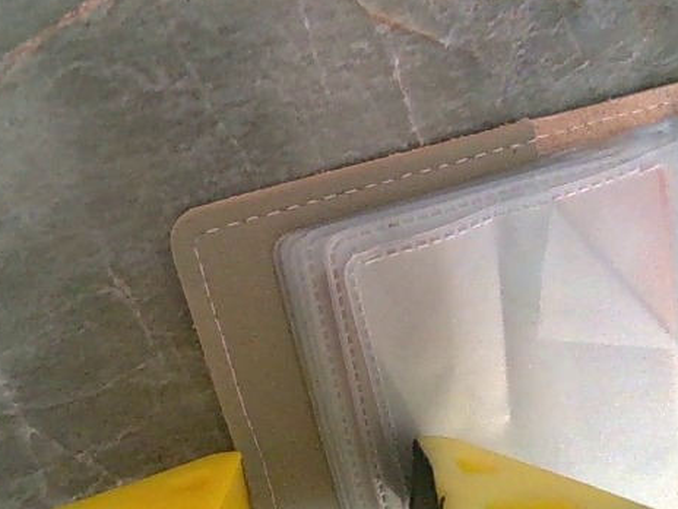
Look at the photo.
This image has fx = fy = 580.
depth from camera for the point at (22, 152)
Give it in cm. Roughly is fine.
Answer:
8 centimetres
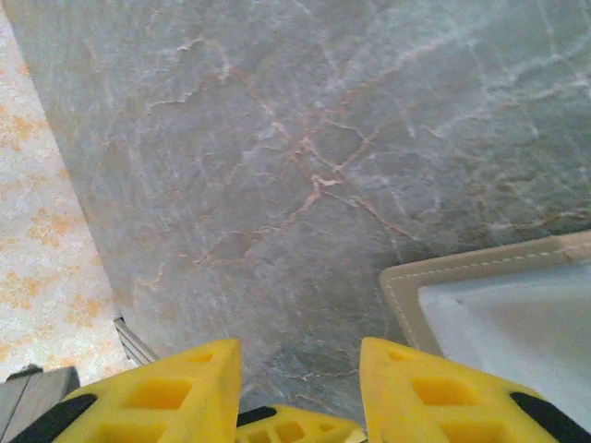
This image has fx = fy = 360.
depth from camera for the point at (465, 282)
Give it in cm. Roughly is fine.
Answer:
11 centimetres
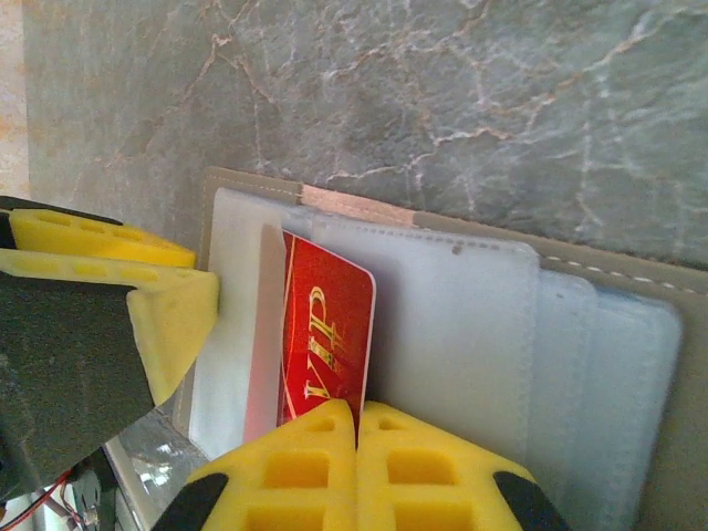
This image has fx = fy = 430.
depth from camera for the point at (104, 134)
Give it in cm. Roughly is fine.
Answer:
26 centimetres
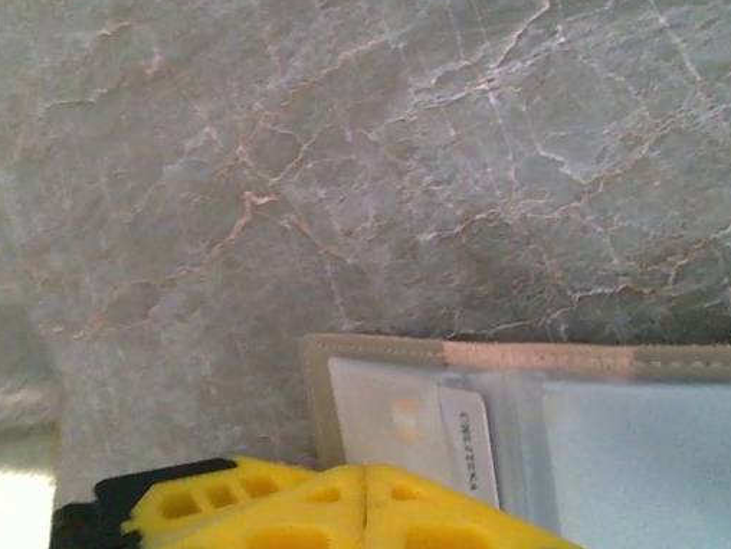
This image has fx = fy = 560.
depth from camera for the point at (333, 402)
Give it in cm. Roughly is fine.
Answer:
17 centimetres
